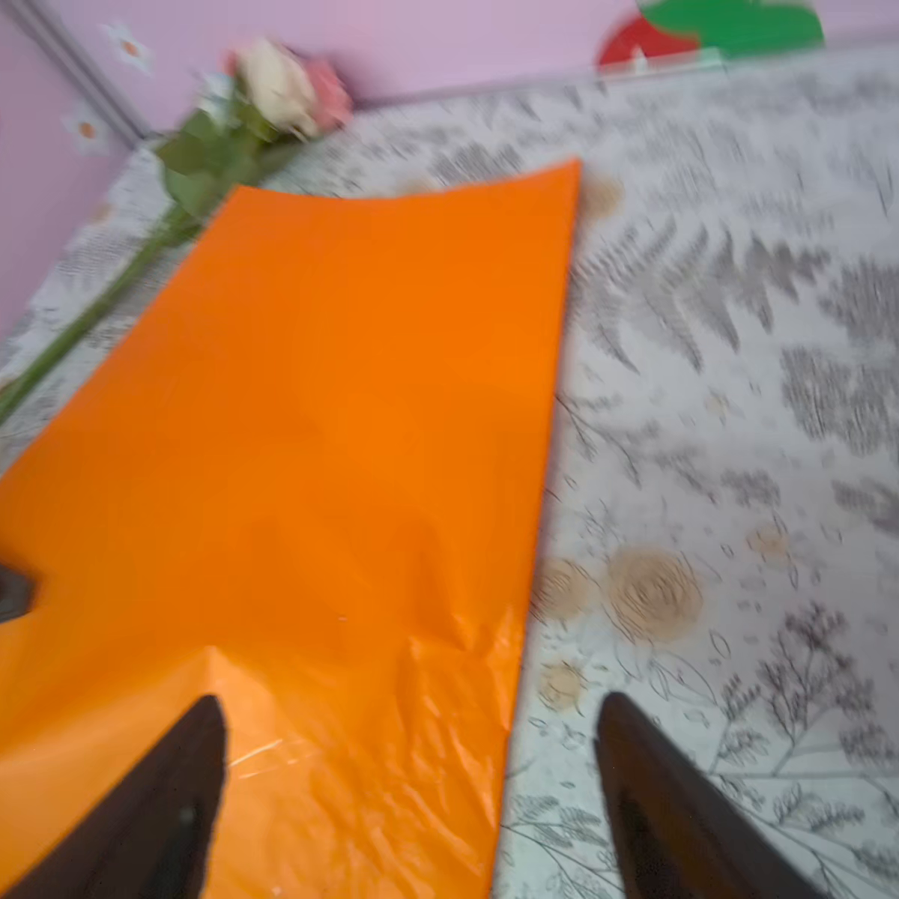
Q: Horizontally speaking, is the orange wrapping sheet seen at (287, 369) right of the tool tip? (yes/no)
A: No.
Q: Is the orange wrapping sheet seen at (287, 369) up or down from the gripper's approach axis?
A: down
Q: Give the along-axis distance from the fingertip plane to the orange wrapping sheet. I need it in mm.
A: 250
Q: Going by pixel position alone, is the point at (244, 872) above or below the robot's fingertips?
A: Below.
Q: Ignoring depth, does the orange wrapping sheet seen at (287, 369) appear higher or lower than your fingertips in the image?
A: Higher.
